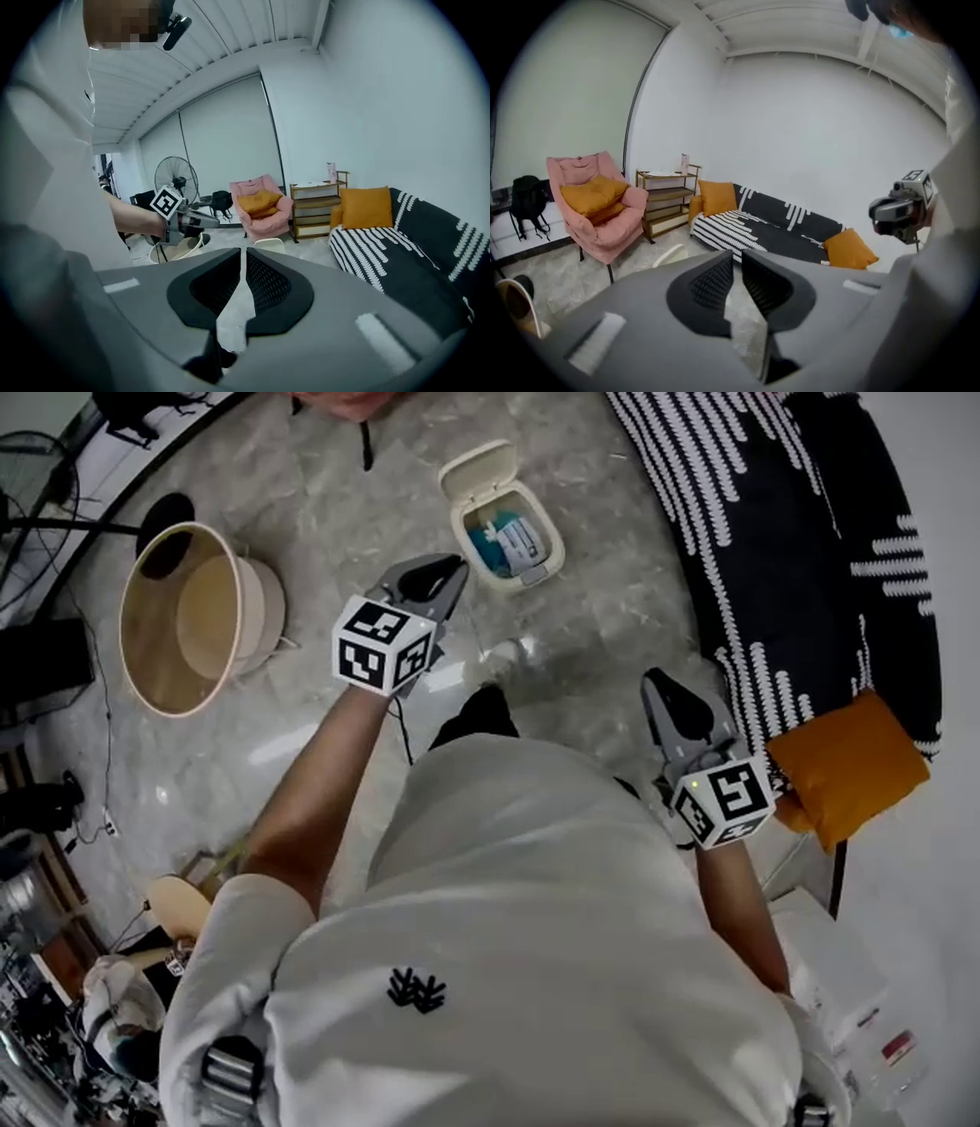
Is it the case that the surface at (695,97) lies farther from the camera than the white lid located at (671,254)? (yes/no) Yes.
Depth to the surface at (709,98), please. (Unit: m) Just the number. 1.40
Could you check if the surface at (785,186) is closer to the camera than 0.8 m? (yes/no) No.
How far is it from the surface at (709,98) over to the surface at (785,186) (m)? Just the number. 1.66
In the actual world, the white lid located at (671,254) is how far from the surface at (695,97) (m)? Just the number. 1.78
the camera and the surface at (718,188) less than 2 m apart? (yes/no) Yes.
how far apart the surface at (808,131) and the surface at (718,188)
(Unit: m) Just the number. 1.20
How big is the depth gap between the surface at (698,161) and the surface at (808,131) (m)? Just the number. 0.60
